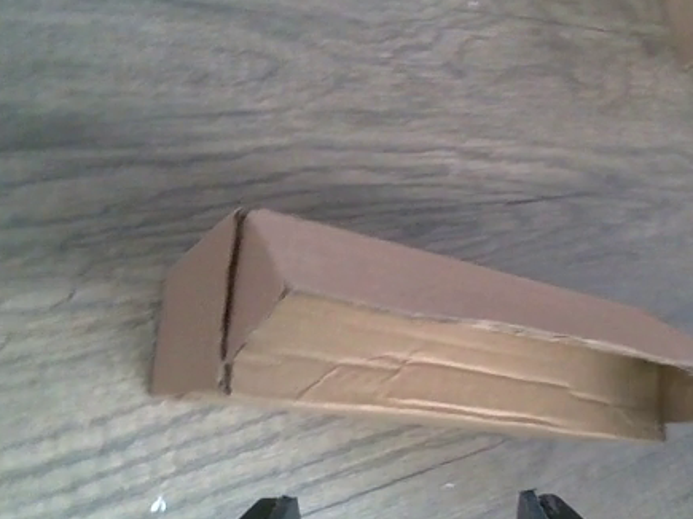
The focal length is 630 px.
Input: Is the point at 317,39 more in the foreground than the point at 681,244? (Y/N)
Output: Y.
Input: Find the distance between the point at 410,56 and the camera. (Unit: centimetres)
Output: 33.3 cm.
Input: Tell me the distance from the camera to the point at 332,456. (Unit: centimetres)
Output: 26.8 cm.
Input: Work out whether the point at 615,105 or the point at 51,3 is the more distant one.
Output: The point at 615,105.
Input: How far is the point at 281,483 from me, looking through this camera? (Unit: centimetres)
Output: 25.6 cm.
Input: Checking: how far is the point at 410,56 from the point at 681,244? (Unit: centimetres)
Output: 23.2 cm.
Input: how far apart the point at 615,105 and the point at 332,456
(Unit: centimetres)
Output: 29.7 cm.
